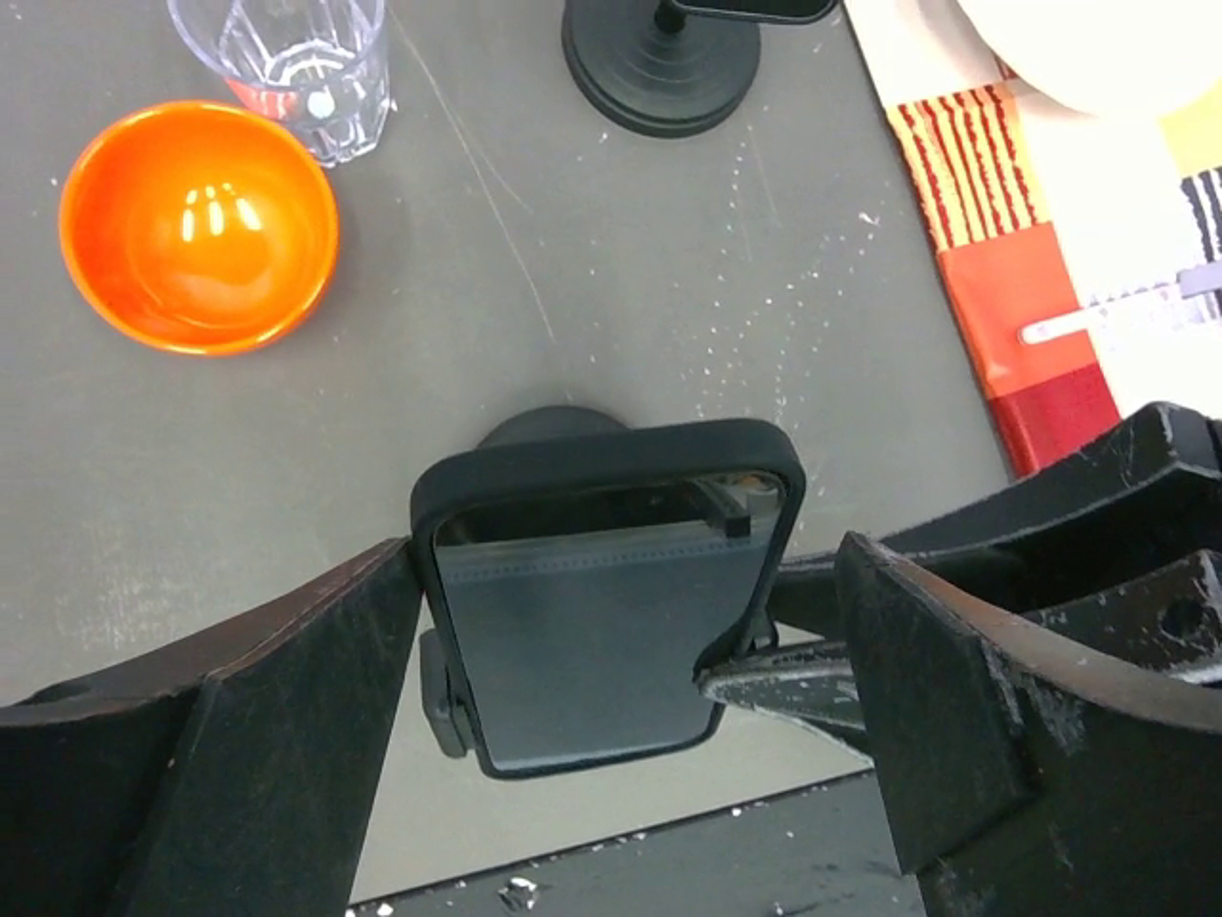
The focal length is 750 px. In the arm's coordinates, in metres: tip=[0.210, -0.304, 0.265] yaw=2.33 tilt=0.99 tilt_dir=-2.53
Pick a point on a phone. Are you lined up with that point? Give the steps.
Phone: at (602, 585)
Spot straight below the gripper: (623, 555)
Error right in the picture ≈ -0.003 m
Error up in the picture ≈ -0.007 m
Picture right, in the arm's axes = (cos(yaw), sin(yaw)) = (cos(2.33), sin(2.33)) = (-0.688, 0.725)
Picture up, in the arm's axes = (-sin(yaw), cos(yaw)) = (-0.725, -0.688)
Move = error right × picture right + error up × picture up = -0.003 × (-0.688, 0.725) + (-0.007) × (-0.725, -0.688) = (0.007, 0.003) m
Goal = tip + move = (0.210, -0.304) + (0.007, 0.003) = (0.217, -0.301) m
Distance to move = √(0.007² + 0.003²) = 0.008 m
Lined up (within 0.02 m)? 0.008 < 0.02, so yes
